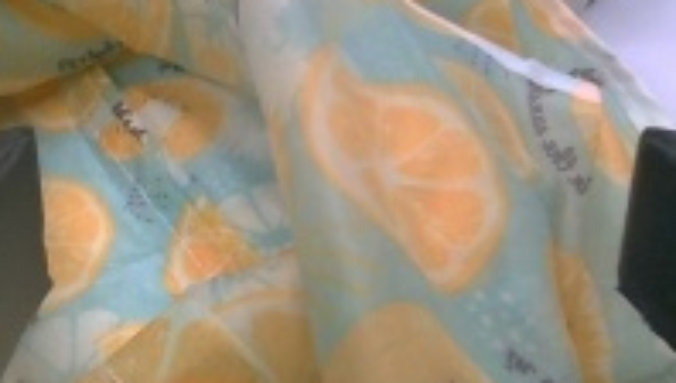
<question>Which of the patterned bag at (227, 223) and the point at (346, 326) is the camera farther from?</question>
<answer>It's the patterned bag at (227, 223).</answer>
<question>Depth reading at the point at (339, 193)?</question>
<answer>Maybe 93 mm.</answer>
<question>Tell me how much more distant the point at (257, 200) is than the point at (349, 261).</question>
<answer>The gap is 103 mm.</answer>
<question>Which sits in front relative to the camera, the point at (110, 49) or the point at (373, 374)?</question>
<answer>The point at (373, 374).</answer>
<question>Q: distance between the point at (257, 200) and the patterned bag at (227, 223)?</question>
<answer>Roughly 10 mm.</answer>
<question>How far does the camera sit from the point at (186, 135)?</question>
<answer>215 mm.</answer>
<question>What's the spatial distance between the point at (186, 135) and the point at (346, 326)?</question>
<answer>About 125 mm apart.</answer>
